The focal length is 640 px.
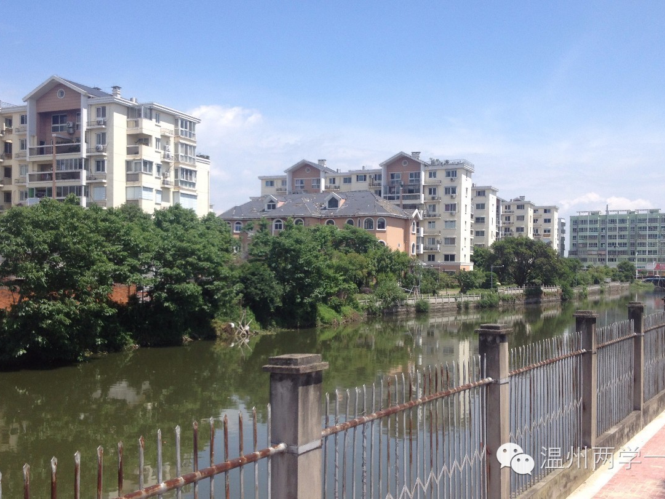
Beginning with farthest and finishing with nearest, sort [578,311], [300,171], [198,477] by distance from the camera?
[300,171]
[578,311]
[198,477]

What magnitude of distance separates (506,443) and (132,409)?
1305 centimetres

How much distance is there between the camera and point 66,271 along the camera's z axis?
68.6ft

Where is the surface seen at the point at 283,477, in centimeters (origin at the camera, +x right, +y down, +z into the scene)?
(-25, 117, 331)

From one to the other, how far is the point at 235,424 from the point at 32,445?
422cm

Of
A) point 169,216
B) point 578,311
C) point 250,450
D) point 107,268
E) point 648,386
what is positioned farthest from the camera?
point 169,216

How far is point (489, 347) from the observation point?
17.7 feet

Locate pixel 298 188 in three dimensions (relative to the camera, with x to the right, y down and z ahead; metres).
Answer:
(-3.54, -6.36, 67.28)

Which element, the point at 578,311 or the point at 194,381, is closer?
the point at 578,311

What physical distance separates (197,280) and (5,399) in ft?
37.9

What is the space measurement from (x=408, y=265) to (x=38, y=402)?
33522 mm

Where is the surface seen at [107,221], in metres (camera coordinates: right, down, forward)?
(-8.76, -1.08, 25.00)

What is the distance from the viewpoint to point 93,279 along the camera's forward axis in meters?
21.5

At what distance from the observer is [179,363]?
2331 cm

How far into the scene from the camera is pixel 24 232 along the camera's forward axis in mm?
20474

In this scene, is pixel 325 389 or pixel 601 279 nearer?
pixel 325 389

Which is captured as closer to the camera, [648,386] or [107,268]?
[648,386]

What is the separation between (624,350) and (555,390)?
8.63 feet

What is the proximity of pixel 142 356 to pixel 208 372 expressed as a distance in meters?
4.28

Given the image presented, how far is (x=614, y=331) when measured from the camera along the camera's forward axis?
836 cm

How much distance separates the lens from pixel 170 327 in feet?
90.5

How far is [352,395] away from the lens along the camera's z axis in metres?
15.1

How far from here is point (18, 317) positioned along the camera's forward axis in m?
20.4
